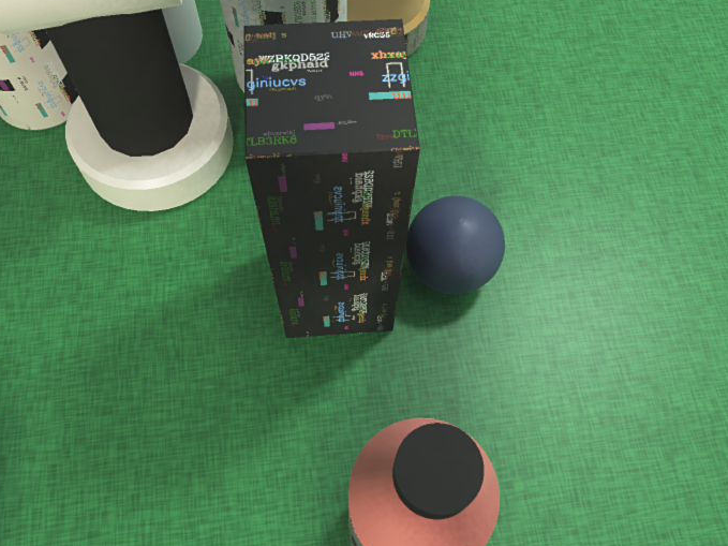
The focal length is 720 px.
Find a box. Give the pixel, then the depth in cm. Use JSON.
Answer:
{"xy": [331, 168], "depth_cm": 28.4}

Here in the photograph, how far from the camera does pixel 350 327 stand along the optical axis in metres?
0.443

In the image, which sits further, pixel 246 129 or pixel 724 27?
pixel 724 27

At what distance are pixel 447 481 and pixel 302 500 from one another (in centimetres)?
19.1

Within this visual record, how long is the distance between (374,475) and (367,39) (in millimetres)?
175

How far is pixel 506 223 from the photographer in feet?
1.604

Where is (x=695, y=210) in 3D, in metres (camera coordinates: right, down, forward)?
(0.229, -0.043, 0.496)

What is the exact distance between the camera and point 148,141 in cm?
45.2

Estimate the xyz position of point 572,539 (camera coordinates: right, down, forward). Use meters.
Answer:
(0.116, 0.148, 0.403)

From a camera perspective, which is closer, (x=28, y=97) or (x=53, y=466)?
(x=53, y=466)

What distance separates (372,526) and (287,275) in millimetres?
140

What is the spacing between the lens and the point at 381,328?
0.449 meters

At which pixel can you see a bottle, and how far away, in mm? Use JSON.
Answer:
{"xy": [428, 489], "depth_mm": 238}

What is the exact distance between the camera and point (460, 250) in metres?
0.416

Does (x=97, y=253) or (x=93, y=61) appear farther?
(x=97, y=253)

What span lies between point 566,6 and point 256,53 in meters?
0.370

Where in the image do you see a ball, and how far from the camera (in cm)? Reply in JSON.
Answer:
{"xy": [455, 245], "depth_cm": 41.6}

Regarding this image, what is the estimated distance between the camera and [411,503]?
237 millimetres

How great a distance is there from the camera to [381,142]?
27.7 cm

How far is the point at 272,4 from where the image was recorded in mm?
392
